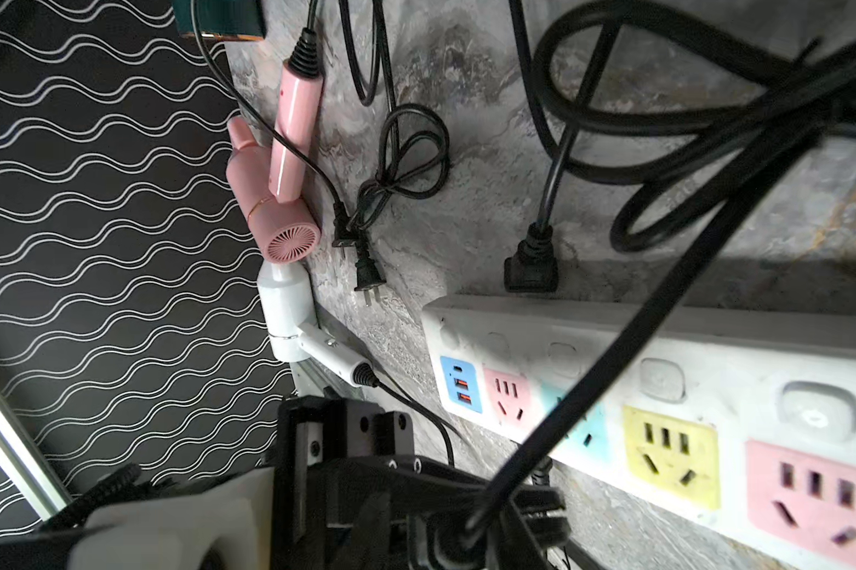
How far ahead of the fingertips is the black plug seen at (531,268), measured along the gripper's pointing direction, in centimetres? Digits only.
12.0

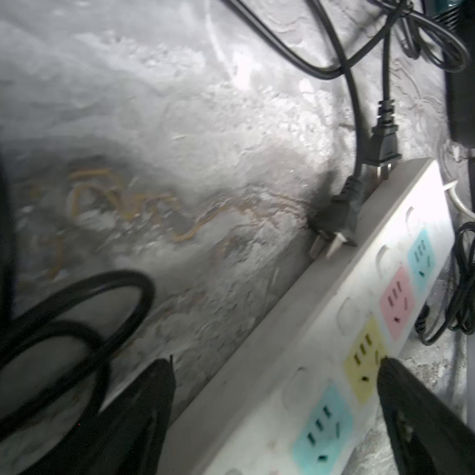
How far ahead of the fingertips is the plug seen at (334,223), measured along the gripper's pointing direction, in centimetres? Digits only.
6.8

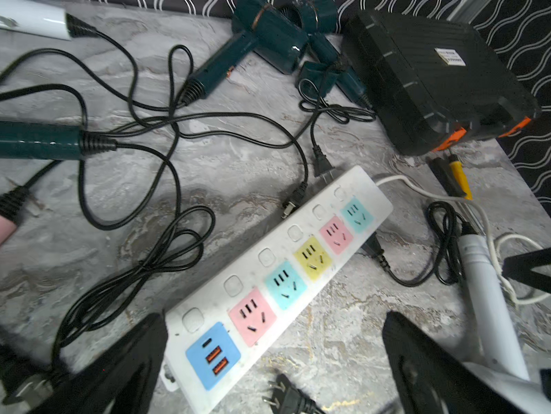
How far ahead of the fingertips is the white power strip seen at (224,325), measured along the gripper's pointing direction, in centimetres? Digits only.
7.0

